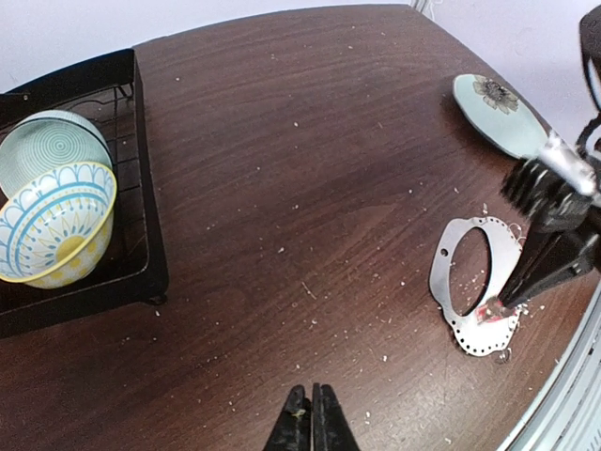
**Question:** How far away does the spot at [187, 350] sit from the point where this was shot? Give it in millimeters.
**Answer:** 228 mm

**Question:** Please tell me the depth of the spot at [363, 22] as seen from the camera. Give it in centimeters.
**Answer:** 51.8 cm

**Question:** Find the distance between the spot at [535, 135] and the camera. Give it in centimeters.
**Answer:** 42.7 cm

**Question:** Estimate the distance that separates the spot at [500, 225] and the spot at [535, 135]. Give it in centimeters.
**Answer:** 23.8 cm

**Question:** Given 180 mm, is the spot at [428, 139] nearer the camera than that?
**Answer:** no

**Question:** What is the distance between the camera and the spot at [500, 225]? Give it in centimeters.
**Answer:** 33.7 cm

